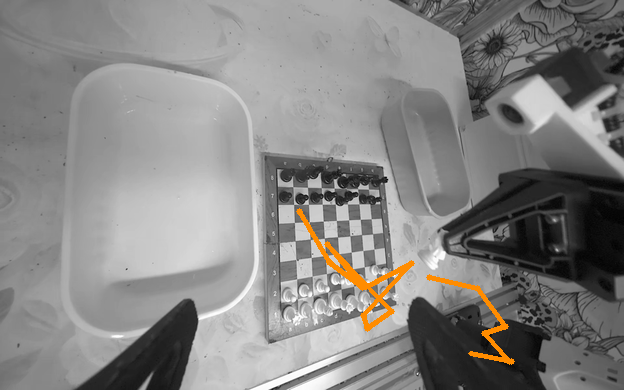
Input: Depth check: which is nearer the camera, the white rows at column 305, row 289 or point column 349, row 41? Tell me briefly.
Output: The white rows at column 305, row 289.
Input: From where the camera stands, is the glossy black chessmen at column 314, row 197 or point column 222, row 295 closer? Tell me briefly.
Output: Looks like point column 222, row 295.
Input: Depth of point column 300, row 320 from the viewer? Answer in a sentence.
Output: That's 31.0 centimeters.
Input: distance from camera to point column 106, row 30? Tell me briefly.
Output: 27.6 centimeters from the camera.
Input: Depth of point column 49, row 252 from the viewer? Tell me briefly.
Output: Approximately 22.4 centimeters.
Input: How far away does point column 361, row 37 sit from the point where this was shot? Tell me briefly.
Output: Close to 48.8 centimeters.
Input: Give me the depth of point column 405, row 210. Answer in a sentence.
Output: It's 46.5 centimeters away.
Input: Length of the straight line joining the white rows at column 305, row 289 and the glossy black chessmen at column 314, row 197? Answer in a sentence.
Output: I'd say 12.7 centimeters.
